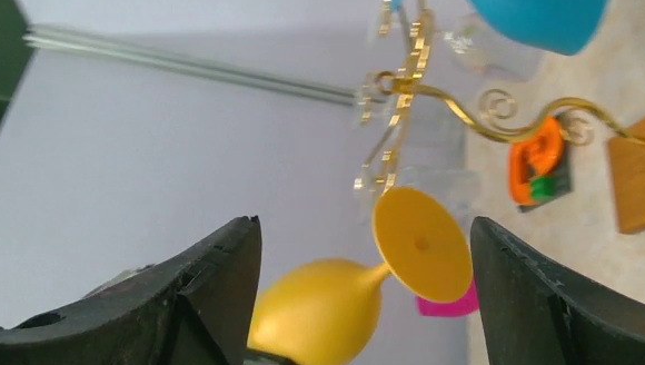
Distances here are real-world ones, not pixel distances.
1. Tell me how far it is between the spot at pixel (x=279, y=135) and the spot at pixel (x=268, y=130).
1.0 inches
2. Given the spot at pixel (x=492, y=197) and the spot at pixel (x=279, y=135), return the one farther from the camera.
The spot at pixel (x=279, y=135)
3. So how far away from us is the spot at pixel (x=232, y=333) in this picture?
4.9 inches
4. In the actual world, the spot at pixel (x=492, y=197) is how far from the spot at pixel (x=459, y=91)?
11.0 inches
5. What's the distance from my viewpoint to the spot at pixel (x=103, y=171)?
37.7 inches
6. Looking at this photo, what's the depth of the spot at pixel (x=205, y=131)?
40.2 inches
